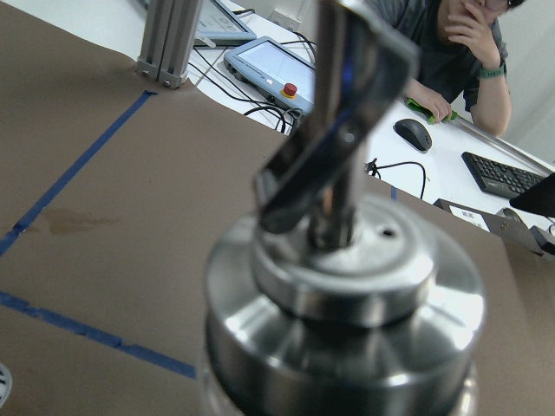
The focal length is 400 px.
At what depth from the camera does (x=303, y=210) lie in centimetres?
14.2

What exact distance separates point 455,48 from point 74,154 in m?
1.14

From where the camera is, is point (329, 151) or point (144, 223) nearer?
point (329, 151)

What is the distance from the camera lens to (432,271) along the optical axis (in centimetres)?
14.6

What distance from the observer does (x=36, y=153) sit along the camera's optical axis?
42.4 centimetres

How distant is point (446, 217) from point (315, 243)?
1.855 ft

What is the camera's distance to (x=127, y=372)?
12.56 inches

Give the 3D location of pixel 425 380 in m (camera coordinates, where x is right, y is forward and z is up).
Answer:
(0.049, 0.134, -0.059)

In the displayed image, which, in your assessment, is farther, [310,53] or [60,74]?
[310,53]

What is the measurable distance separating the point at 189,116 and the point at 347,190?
0.47 meters

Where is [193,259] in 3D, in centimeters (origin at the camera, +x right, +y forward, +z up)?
(-8.7, 41.3, -5.5)

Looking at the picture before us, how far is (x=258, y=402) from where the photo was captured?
147 mm

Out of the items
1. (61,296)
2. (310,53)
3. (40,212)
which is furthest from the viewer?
(310,53)

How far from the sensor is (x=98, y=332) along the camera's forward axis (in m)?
0.33

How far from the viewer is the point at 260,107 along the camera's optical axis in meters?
0.83

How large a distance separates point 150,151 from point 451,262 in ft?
1.35

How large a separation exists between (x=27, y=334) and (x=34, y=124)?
0.25 m

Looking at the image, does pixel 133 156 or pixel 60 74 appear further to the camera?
pixel 60 74

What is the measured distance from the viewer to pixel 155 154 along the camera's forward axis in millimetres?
492

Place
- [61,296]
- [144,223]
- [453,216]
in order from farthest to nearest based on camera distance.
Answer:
[453,216], [144,223], [61,296]

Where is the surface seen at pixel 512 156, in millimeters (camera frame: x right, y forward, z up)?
(712, 1222, 154)

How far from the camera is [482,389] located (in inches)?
17.70

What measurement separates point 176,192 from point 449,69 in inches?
42.79
